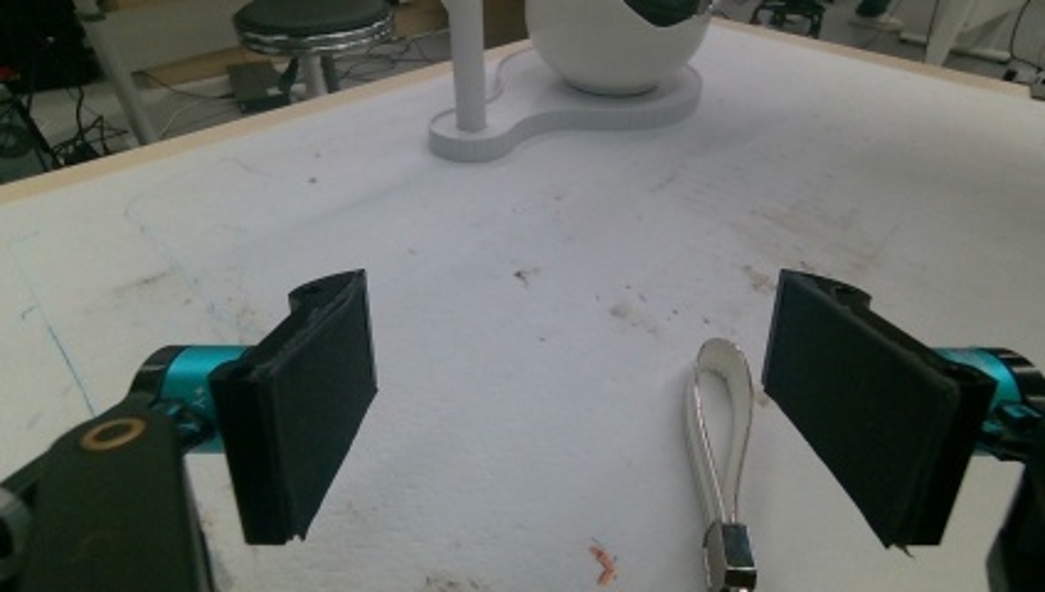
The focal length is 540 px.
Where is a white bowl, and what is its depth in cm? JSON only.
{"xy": [612, 53], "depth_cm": 36.2}
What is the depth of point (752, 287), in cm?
26.0
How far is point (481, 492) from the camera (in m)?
0.178
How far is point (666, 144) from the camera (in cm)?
37.7
